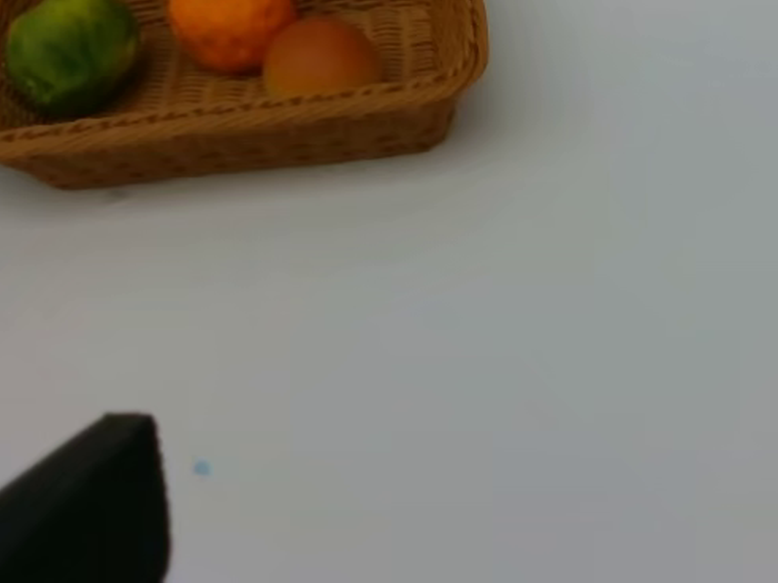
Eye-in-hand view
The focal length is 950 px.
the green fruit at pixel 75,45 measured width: 76 mm
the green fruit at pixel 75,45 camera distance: 532 mm
